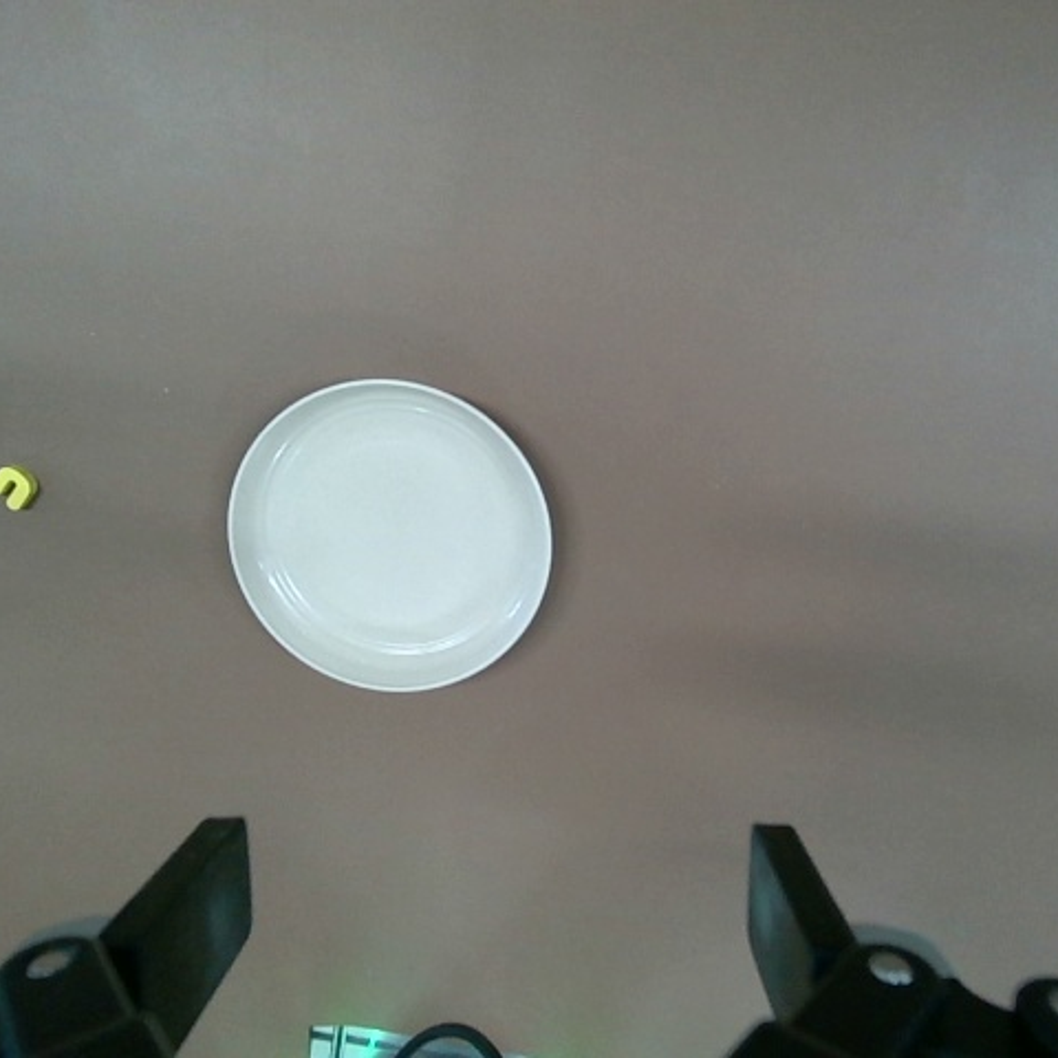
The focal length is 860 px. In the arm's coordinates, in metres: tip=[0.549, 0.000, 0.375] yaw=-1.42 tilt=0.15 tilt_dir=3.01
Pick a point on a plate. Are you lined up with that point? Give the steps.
Plate: at (389, 516)
Spot straight below the gripper: (564, 474)
Offset right in the image ≈ -0.109 m
Offset up in the image ≈ -0.026 m
Image right, in the arm's axes = (cos(yaw), sin(yaw)) = (cos(-1.42), sin(-1.42)) = (0.150, -0.989)
Image up, in the arm's axes = (-sin(yaw), cos(yaw)) = (0.989, 0.150)
Move = offset right × image right + offset up × image up = -0.109 × (0.150, -0.989) + (-0.026) × (0.989, 0.150) = (-0.042, 0.104) m
Goal = tip + move = (0.549, 0.000) + (-0.042, 0.104) = (0.507, 0.104) m
Distance to move = √((-0.042)² + 0.104²) = 0.112 m
Lined up (within 0.02 m)? 0.112 ≥ 0.02, so no
